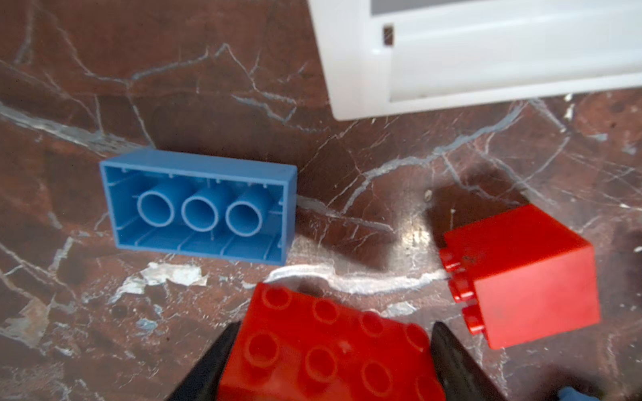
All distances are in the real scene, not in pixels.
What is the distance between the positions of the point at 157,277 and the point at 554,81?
17.3cm

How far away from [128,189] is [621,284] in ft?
0.713

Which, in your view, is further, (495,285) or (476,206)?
(476,206)

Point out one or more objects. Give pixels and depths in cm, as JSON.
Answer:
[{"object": "upturned blue lego", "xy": [199, 205], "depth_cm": 10.5}, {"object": "red lego", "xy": [330, 361], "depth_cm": 7.7}]

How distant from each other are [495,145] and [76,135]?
0.172m

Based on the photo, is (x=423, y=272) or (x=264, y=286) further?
(x=423, y=272)

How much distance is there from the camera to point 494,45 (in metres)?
0.055

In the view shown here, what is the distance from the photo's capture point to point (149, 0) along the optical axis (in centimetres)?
9.6

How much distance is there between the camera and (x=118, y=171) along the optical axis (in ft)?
0.329

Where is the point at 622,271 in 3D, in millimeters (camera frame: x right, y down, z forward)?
(139, 30, 117)

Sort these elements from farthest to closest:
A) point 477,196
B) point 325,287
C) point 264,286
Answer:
point 325,287
point 477,196
point 264,286

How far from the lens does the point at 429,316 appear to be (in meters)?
0.136

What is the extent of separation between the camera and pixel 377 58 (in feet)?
0.183

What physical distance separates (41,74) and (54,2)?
27 millimetres

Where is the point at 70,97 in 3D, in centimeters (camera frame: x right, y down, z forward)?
(-10.0, -3.9, 11.3)

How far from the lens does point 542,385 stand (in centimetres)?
14.6

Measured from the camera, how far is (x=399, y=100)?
2.71 inches

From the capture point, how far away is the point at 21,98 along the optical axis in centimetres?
11.5
